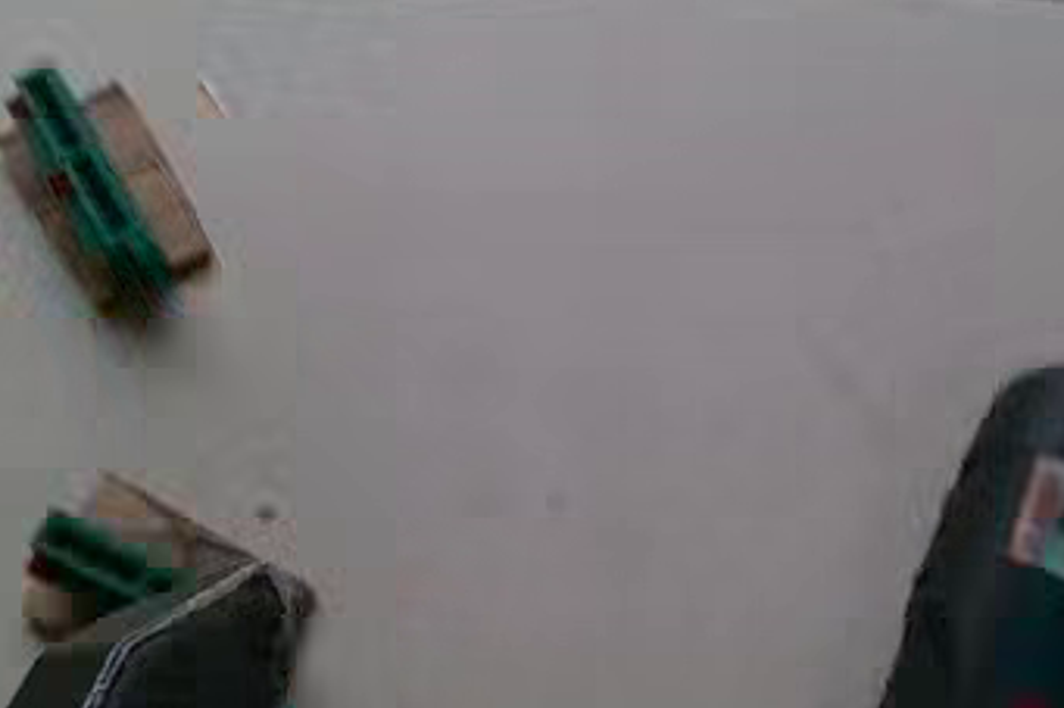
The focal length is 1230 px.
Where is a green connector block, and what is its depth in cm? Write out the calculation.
Location: (73, 163)
Endpoints: (22, 73), (154, 310)
Size in pixels = √((154 - 22)² + (310 - 73)²) = 271 px
Real size ≈ 4.9 cm
Distance = focal length × real size / size in pixels = 1230 × 4.9 / 271 = 22.2 cm
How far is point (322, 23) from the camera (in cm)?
25.1
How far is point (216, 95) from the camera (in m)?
0.24
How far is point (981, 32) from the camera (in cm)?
26.9
